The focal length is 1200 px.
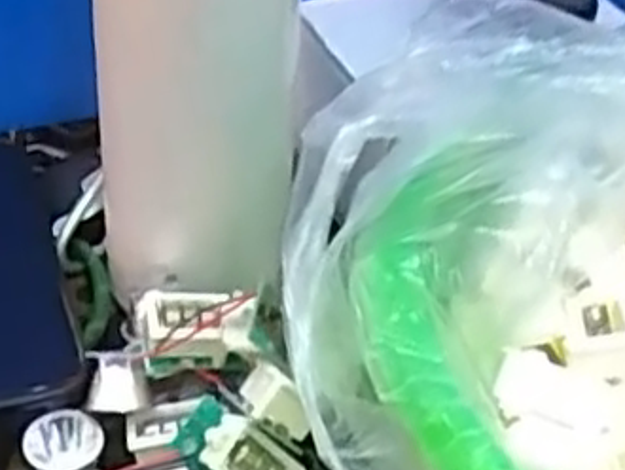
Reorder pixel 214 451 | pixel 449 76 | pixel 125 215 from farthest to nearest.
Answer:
pixel 125 215
pixel 214 451
pixel 449 76

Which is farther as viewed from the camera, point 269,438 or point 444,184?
point 269,438

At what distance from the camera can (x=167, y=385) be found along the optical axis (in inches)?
14.52

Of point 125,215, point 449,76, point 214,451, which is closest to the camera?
point 449,76

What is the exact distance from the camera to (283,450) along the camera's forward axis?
13.51 inches

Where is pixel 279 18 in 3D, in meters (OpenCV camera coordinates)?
(-0.010, -0.066, 0.363)

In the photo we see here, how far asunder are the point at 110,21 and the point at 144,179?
62 mm

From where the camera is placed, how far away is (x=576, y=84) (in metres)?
0.273

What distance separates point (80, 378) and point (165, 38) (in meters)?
0.106

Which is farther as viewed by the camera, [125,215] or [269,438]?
[125,215]

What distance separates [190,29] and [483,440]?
6.71 inches

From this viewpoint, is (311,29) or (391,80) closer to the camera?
(391,80)

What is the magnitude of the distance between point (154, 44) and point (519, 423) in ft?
0.534

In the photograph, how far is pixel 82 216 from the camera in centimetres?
43.3

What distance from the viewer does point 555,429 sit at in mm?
291

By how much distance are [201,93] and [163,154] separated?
1.29 inches

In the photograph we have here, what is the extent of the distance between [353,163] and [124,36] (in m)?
0.116

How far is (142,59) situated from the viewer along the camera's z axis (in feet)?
1.238

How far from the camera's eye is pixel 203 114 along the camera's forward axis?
385 millimetres

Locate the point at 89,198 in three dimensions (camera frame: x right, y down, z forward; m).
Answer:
(-0.080, -0.013, 0.429)

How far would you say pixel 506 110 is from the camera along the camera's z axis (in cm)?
28.9

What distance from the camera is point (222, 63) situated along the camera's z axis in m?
0.368

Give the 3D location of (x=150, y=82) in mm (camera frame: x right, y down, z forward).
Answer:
(-52, -49, 382)
